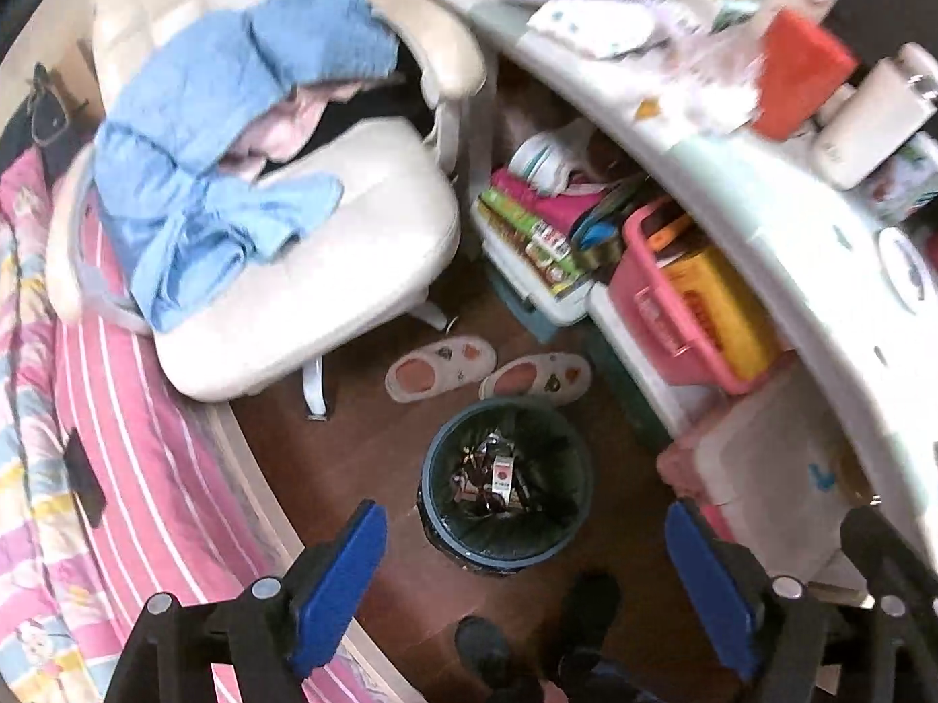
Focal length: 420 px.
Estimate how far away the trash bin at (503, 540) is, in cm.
66.1
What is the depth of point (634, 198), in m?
0.567
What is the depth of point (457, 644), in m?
0.803
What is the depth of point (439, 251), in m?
0.520
